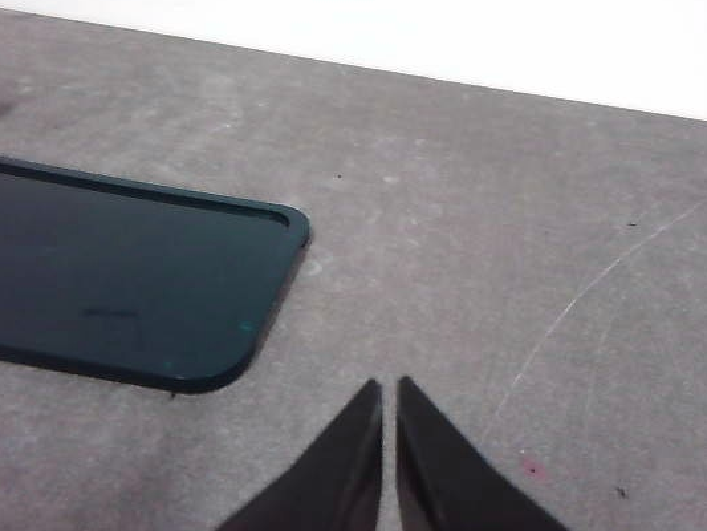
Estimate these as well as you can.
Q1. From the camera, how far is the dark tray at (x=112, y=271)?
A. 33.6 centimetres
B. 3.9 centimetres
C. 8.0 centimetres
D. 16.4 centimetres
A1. A

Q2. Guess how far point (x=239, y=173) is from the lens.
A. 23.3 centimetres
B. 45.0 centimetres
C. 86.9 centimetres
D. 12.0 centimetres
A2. B

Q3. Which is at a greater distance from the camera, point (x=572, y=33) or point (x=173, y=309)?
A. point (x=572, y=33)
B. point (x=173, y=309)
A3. A

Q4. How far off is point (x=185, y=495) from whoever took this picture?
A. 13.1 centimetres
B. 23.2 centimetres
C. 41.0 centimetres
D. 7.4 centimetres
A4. B

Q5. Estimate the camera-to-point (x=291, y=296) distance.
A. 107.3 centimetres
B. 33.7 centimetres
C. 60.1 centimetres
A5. B

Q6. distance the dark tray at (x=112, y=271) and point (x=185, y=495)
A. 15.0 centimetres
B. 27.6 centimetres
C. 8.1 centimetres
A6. A

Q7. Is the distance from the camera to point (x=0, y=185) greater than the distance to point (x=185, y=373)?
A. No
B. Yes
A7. B

